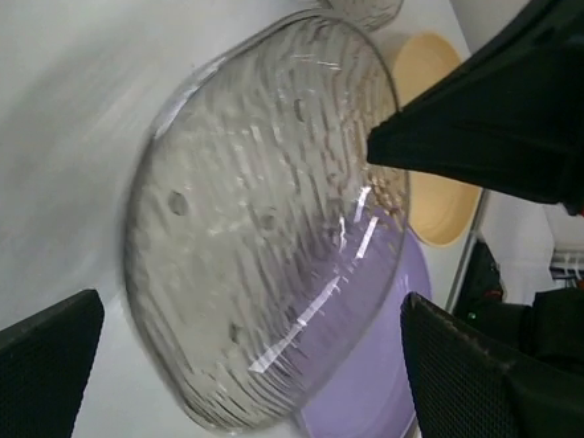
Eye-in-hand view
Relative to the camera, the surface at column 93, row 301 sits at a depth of 14.0 centimeters.
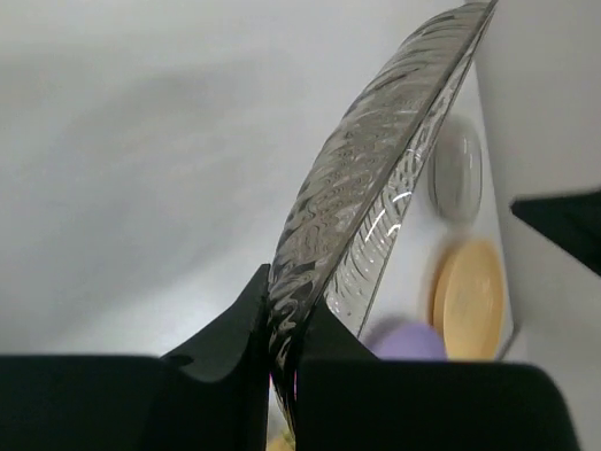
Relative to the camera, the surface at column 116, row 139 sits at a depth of 29.2 centimeters.
